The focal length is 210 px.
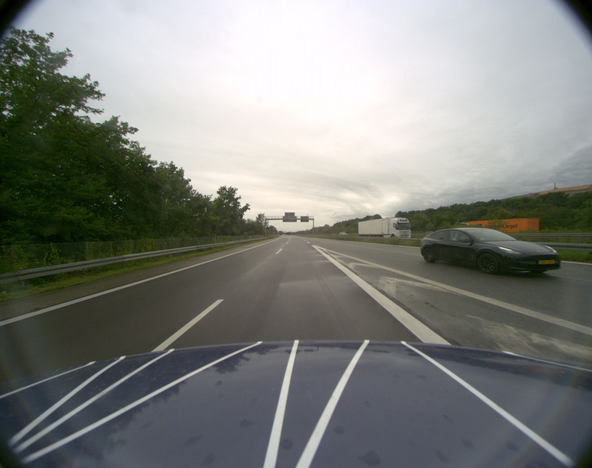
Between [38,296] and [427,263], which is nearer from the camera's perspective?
[38,296]

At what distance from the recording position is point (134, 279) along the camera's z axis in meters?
8.80

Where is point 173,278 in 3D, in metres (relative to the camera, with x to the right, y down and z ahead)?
(-5.25, 1.79, 8.78)

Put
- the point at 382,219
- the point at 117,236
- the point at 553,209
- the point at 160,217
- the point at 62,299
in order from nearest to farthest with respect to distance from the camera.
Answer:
the point at 62,299, the point at 117,236, the point at 160,217, the point at 382,219, the point at 553,209

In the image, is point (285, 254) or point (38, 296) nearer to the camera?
point (38, 296)

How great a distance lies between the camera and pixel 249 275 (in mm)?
8881

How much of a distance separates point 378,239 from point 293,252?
1430 centimetres

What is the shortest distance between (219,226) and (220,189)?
29.0ft

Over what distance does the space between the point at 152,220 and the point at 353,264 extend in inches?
696

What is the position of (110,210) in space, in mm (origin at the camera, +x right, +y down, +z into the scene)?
(-14224, -1966, 15855)

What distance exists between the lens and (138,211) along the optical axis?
1670 centimetres

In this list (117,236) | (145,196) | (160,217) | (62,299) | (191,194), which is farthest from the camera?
(191,194)

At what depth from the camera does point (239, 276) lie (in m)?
8.66

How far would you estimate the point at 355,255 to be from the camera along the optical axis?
46.2 feet

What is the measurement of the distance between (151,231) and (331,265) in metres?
16.5

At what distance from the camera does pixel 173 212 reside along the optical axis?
68.9 ft

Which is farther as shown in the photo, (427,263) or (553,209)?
(553,209)

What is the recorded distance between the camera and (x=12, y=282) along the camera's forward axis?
6.40m

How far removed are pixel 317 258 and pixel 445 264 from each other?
6.72m

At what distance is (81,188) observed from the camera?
11.7m

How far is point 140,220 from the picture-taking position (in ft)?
53.9

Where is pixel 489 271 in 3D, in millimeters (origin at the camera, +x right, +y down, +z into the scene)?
(7178, 1306, 7775)

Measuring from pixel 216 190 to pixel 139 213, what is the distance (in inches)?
987
